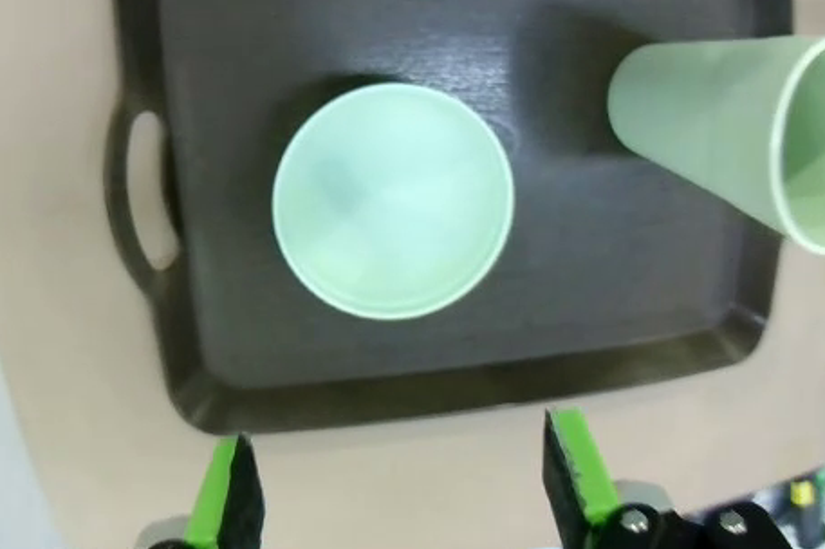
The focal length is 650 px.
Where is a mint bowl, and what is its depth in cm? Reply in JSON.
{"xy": [394, 203], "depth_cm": 35.1}
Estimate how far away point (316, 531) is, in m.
0.442
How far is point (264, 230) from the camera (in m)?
0.370
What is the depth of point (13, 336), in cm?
35.5
